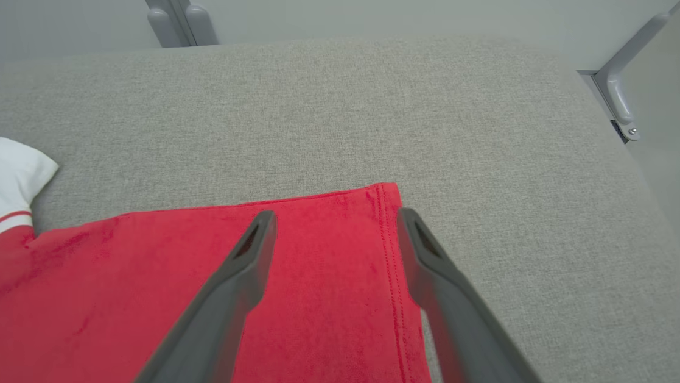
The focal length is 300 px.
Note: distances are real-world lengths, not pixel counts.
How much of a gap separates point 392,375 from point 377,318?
0.108 feet

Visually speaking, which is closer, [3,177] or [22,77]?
[3,177]

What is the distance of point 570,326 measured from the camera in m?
0.21

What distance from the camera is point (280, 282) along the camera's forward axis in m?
0.20

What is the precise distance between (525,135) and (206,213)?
0.28 metres

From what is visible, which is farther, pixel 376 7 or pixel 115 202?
pixel 376 7

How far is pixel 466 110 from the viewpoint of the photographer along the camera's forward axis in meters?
0.28

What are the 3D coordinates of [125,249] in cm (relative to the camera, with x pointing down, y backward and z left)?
(3.9, -19.1, 14.3)

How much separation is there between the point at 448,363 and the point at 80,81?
362mm

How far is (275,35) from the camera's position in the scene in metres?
0.58

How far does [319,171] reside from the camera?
237 mm

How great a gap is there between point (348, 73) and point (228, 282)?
0.856 feet

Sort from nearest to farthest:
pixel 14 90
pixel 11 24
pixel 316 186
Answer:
pixel 316 186 → pixel 14 90 → pixel 11 24

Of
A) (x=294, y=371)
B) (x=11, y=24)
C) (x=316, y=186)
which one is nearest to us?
(x=294, y=371)

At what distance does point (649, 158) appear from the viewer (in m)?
0.78

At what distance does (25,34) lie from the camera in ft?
1.63

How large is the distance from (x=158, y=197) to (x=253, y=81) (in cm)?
13.6

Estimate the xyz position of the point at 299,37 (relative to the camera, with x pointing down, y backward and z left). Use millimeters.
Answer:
(-303, -589, 80)

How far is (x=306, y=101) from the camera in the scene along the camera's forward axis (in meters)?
0.27

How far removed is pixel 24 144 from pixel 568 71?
0.52 metres

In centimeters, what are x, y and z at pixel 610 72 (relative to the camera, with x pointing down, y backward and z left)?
(-28.8, -73.8, -65.9)

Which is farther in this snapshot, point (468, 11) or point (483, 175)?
point (468, 11)

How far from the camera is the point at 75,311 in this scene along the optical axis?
172 millimetres
